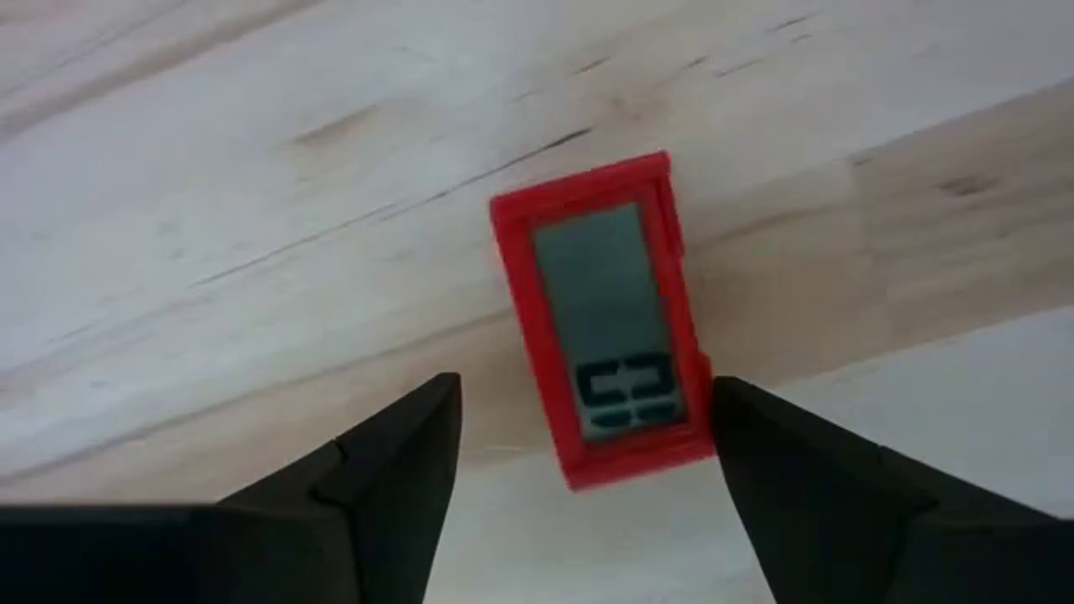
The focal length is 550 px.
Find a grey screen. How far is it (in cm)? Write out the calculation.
Pixel: (608, 341)
Edges: (583, 217), (637, 428)
Apparent size = √((637 - 583)² + (428 - 217)²) = 218 px
True size ≈ 4.4 cm
Depth = focal length · true size / apparent size = 550 · 4.4 / 218 = 11.1 cm
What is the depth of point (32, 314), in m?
0.14
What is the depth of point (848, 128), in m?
0.11
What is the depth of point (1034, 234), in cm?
11.2
